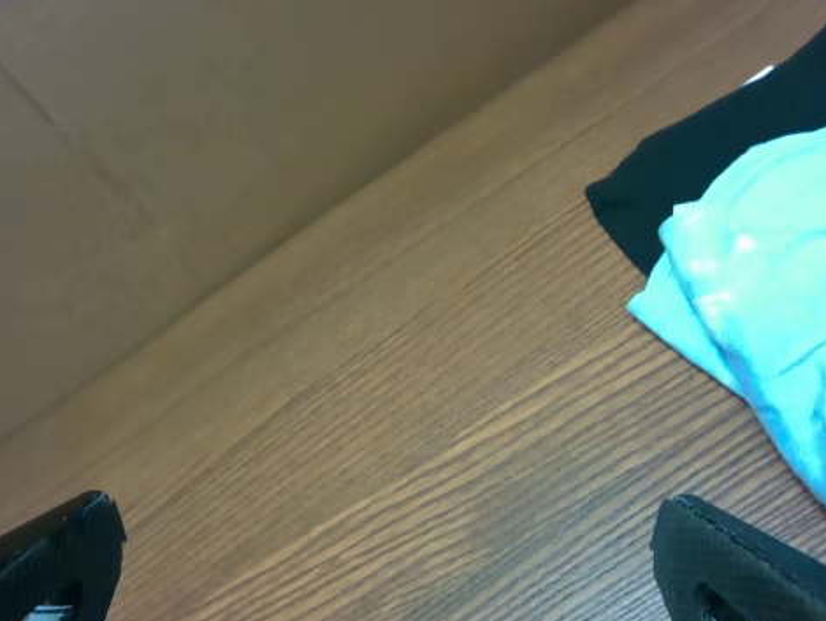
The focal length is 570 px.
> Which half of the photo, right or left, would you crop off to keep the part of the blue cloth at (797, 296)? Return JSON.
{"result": "left"}
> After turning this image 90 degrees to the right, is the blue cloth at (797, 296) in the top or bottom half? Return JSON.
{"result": "bottom"}
